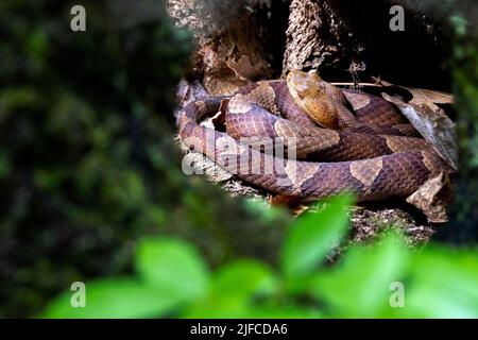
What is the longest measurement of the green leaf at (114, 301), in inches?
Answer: 1.9
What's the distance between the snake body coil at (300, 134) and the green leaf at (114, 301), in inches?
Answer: 15.5
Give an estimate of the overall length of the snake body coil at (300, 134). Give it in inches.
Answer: 8.4
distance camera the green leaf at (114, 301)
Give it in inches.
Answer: 13.1
